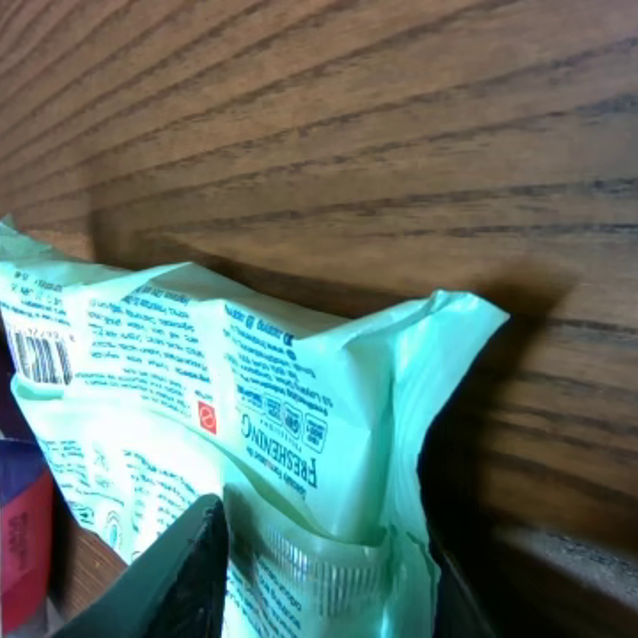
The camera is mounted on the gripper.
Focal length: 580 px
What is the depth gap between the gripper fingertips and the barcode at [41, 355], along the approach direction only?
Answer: 4.4 cm in the pointing direction.
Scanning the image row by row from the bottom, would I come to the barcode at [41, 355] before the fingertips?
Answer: No.
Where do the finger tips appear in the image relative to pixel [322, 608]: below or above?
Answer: In the image, the finger tips are above pixel [322, 608].
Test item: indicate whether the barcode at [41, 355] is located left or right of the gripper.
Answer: left
